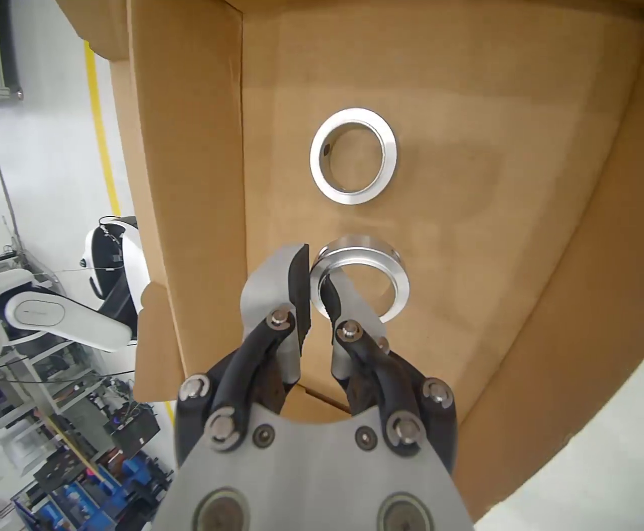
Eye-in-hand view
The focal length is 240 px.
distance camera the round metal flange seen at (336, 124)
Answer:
12.7 centimeters.
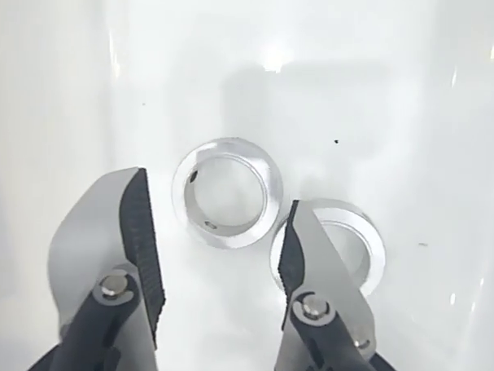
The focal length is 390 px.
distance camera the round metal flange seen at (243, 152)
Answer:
17.3 centimeters.
